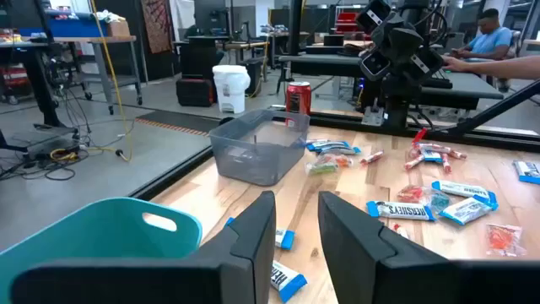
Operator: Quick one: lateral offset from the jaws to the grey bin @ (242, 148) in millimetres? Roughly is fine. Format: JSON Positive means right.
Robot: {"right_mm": -62}
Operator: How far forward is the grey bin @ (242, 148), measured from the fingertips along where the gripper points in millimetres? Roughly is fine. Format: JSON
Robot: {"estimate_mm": 340}
